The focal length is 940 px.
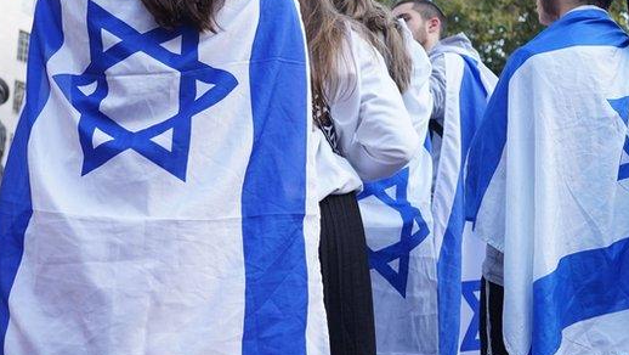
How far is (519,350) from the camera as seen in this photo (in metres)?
2.87

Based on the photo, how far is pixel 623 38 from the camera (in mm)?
3338

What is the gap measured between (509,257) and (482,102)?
128cm

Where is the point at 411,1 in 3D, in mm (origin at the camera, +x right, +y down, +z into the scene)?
(488, -887, 4695)

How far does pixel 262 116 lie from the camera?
2.12 m

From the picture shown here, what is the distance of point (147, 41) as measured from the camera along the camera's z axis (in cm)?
213

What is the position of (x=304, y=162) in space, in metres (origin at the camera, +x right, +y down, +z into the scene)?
(-0.02, -0.04, 2.14)

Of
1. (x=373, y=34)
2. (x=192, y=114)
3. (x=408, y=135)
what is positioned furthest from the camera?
(x=373, y=34)

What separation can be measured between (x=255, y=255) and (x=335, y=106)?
67 centimetres

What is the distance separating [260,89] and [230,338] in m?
0.56

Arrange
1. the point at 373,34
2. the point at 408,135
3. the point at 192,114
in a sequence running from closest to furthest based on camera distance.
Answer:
the point at 192,114, the point at 408,135, the point at 373,34

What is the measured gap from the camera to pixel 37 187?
6.86 feet

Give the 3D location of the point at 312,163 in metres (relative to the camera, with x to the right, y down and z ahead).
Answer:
(0.00, -0.03, 2.18)

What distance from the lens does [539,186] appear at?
117 inches

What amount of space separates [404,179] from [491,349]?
69 cm

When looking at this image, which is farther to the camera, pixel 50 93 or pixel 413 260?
pixel 413 260

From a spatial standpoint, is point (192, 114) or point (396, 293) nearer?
point (192, 114)

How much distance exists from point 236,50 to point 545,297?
1315 mm

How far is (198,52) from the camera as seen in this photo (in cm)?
212

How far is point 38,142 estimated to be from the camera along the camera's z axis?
7.06 feet

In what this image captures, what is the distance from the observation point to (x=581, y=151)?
305cm

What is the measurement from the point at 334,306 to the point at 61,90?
0.84 meters
